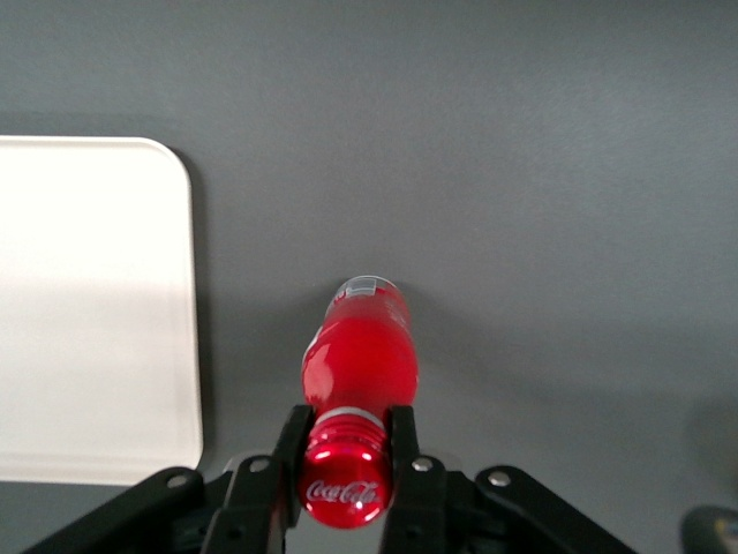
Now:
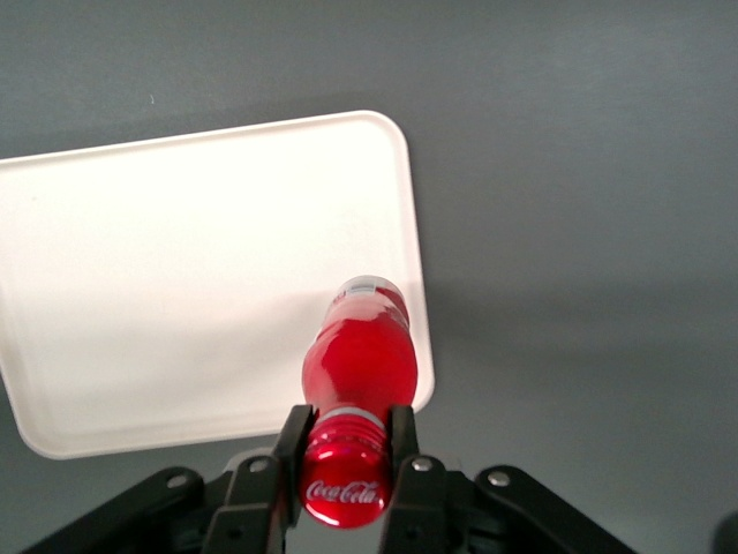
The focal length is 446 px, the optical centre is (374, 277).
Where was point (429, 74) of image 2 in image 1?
[233, 104]
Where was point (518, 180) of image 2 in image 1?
[327, 241]
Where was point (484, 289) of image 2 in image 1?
[278, 360]
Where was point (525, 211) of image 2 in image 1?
[332, 278]
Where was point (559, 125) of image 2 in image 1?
[381, 184]
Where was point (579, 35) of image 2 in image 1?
[413, 83]
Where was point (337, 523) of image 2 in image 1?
moved
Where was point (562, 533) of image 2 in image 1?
on the gripper
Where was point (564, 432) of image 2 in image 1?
[360, 538]
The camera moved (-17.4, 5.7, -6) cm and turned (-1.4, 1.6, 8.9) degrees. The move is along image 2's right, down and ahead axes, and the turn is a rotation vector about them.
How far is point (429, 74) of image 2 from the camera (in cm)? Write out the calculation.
Match in image 1: (233, 104)
Lens distortion: small
Without the rotation = (233, 104) rotated by (1.4, -1.6, -8.9) degrees = (191, 115)
Parallax in x = 191 − 429 = -238 px
Pixels from centre = 191 − 374 = -183 px
Depth = (focal length × move right − pixels from centre × move ahead) ÷ parallax = (446 × (-17.4) − (-183) × (-6)) ÷ (-238) = (-7760.4 − 1098) ÷ (-238) = -8858.4 ÷ (-238) = 37.2 cm
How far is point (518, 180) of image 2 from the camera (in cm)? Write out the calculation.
Match in image 1: (327, 241)
Lens distortion: small
Without the rotation = (327, 241) rotated by (1.4, -1.6, -8.9) degrees = (308, 239)
Parallax in x = 308 − 518 = -210 px
Pixels from centre = 308 − 374 = -66 px
Depth = (focal length × move right − pixels from centre × move ahead) ÷ parallax = (446 × (-17.4) − (-66) × (-6)) ÷ (-210) = (-7760.4 − 396) ÷ (-210) = -8156.4 ÷ (-210) = 38.8 cm
